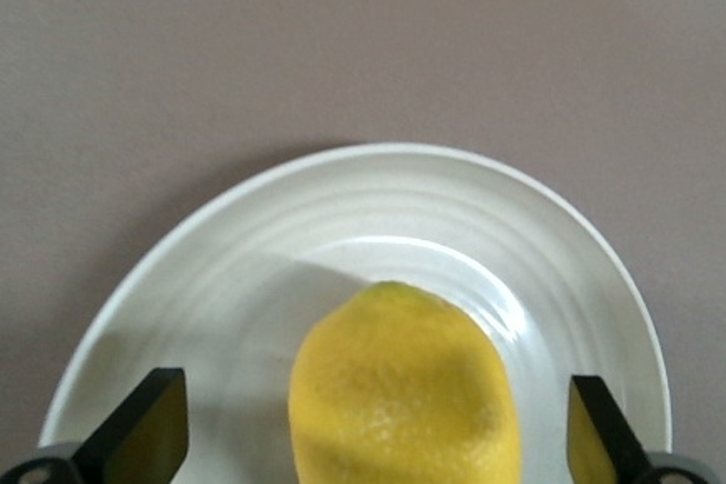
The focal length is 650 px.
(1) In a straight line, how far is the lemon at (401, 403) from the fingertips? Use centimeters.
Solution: About 1.7 cm from the lemon at (401, 403).
